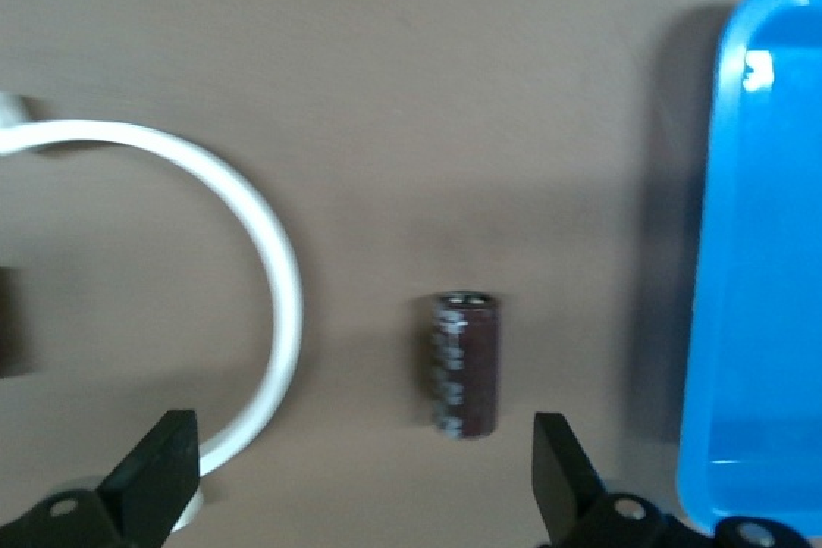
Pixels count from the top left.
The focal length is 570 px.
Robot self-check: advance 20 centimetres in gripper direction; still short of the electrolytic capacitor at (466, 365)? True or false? False
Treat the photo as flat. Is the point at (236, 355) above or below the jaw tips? Above
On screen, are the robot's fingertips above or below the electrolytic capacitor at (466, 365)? Below
